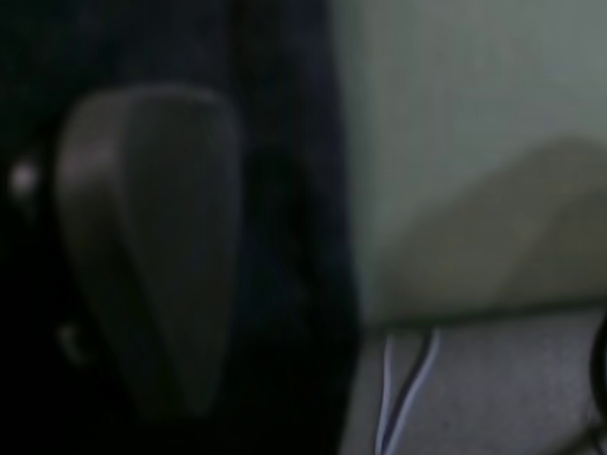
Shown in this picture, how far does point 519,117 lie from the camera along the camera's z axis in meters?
0.122

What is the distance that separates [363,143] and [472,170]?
0.060 feet

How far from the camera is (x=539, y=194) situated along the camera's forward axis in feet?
0.395

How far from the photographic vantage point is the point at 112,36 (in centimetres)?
12.5

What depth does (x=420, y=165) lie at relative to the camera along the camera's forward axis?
12.3 centimetres

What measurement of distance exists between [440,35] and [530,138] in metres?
0.023

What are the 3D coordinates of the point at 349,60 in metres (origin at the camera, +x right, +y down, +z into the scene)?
(0.008, -0.028, 0.127)

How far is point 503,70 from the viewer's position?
123 millimetres

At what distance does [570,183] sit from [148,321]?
7.1cm

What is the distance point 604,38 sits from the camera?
0.121 m

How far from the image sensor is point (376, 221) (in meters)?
0.123

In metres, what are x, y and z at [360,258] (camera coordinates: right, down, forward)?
(0.009, 0.005, 0.121)

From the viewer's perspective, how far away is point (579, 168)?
0.393 feet

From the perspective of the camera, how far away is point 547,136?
4.77 inches

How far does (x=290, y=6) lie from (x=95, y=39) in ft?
0.099

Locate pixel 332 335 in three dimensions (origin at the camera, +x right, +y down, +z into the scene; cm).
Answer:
(0.5, 1.5, 10.8)
